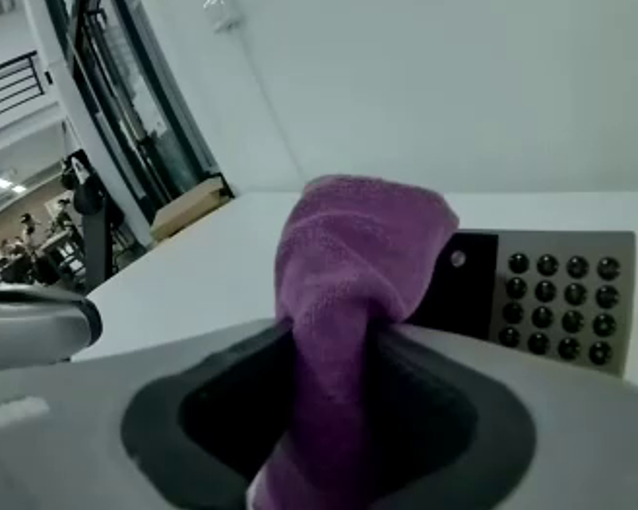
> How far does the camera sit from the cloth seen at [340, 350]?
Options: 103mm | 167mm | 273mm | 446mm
103mm
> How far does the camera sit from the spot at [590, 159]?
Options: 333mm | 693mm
333mm
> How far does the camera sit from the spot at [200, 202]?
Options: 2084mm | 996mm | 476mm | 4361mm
996mm
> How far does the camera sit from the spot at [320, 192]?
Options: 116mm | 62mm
116mm
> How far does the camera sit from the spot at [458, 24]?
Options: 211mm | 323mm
323mm
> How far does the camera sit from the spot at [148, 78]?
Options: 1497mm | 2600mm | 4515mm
1497mm
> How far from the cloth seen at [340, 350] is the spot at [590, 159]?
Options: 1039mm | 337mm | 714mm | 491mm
491mm
